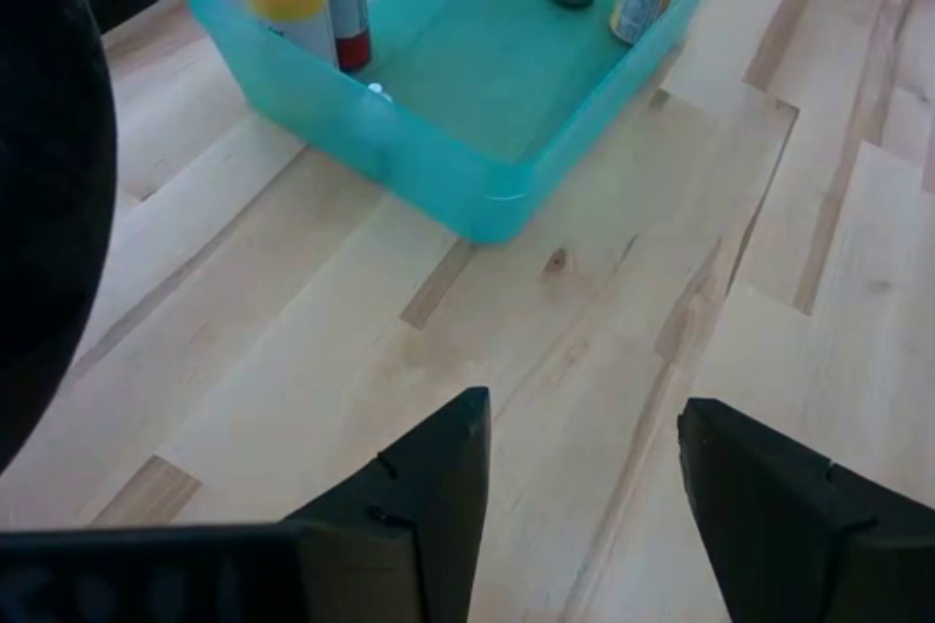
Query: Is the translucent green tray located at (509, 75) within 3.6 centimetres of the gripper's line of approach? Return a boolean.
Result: false
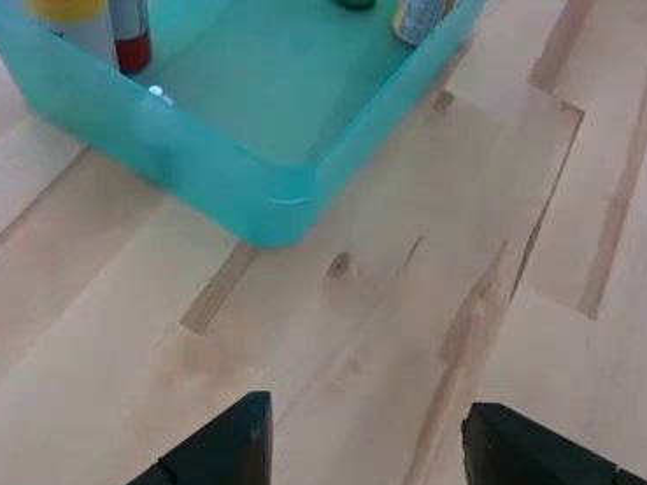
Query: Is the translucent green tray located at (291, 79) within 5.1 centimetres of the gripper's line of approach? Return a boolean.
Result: false
